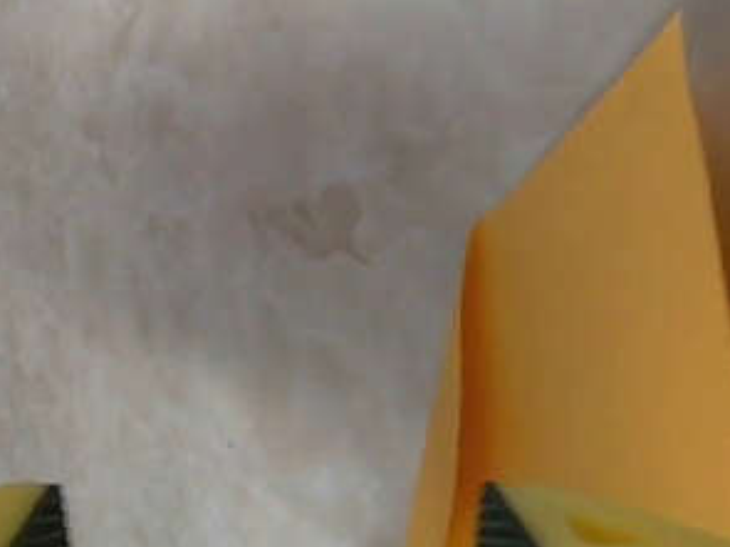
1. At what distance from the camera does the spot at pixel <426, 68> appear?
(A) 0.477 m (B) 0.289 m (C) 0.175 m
B
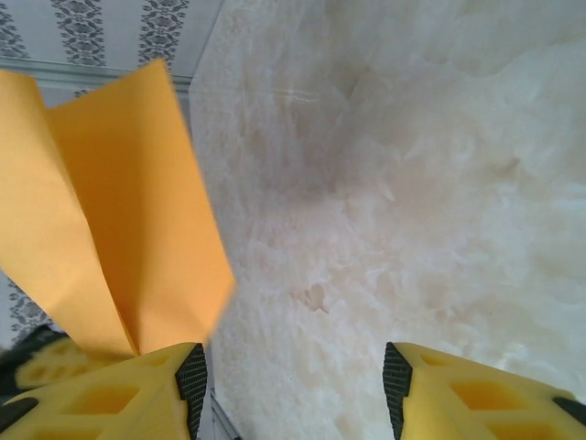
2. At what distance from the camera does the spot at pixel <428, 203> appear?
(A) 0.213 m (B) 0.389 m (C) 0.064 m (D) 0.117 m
A
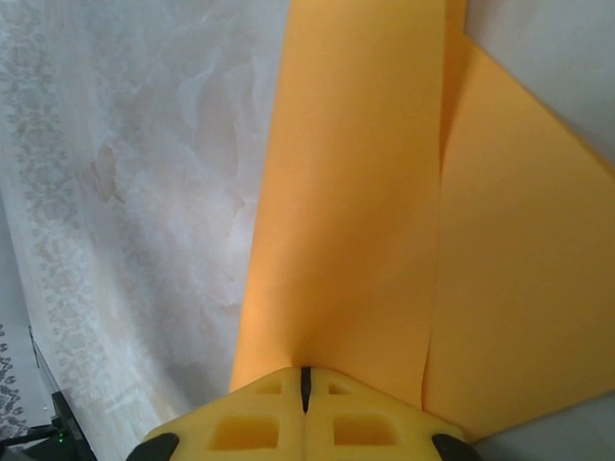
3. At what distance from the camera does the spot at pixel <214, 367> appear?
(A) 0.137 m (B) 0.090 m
A
